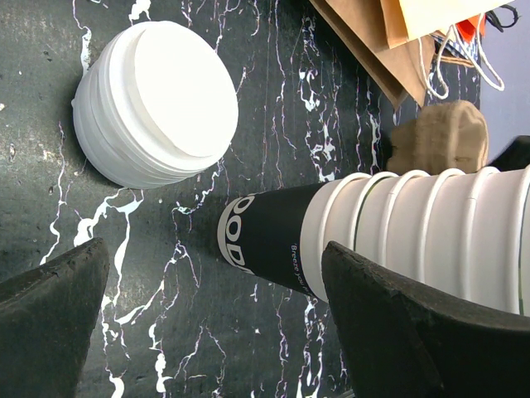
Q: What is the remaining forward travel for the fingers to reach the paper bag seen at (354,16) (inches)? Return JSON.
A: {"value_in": 10.8}
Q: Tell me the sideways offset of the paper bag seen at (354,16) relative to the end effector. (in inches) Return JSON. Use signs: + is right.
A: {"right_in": 5.2}
